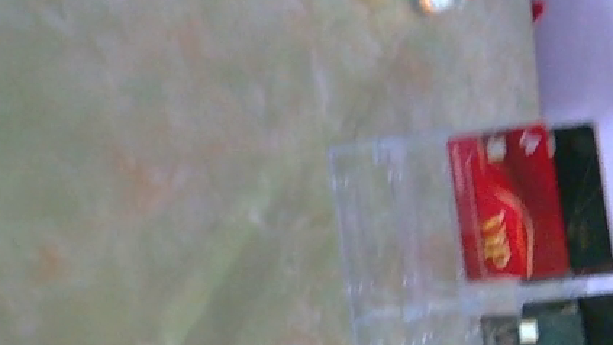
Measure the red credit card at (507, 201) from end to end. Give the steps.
Physical size ≈ 8.3 cm
Edge pixels: (498, 133), (518, 278)
Size in pixels = √((518 − 498)² + (278 − 133)²) = 146 px
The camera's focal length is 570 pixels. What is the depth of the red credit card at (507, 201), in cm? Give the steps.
Distance = focal length × physical size / size in pixels = 570 × 8.3 / 146 = 32.4 cm
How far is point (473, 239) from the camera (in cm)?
33.1
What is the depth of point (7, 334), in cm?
18.7
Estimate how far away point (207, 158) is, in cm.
26.1
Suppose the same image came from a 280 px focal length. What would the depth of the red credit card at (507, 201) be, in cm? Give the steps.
Distance = focal length × physical size / size in pixels = 280 × 8.3 / 146 = 15.9 cm
